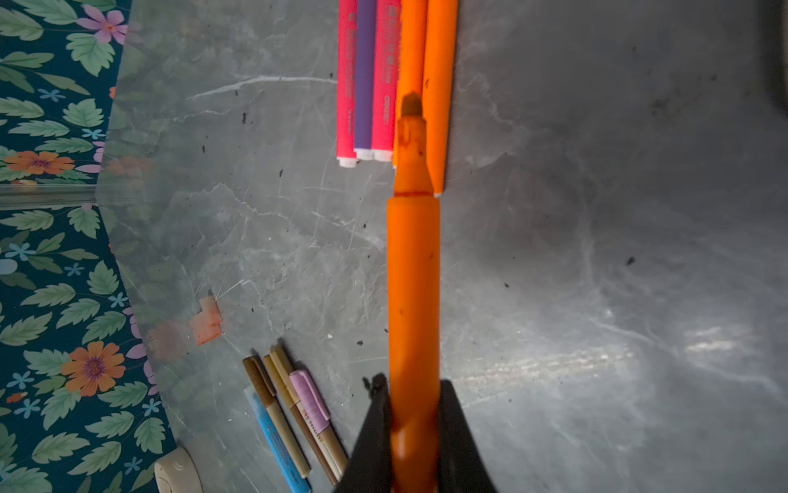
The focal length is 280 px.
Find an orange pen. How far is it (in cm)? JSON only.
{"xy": [408, 406], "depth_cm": 7.2}
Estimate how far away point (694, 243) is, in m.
0.111
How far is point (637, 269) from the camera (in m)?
0.122
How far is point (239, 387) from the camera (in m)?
0.375
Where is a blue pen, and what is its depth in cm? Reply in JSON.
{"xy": [288, 468], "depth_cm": 30.5}
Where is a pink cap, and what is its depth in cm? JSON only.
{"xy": [308, 392], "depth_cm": 26.6}
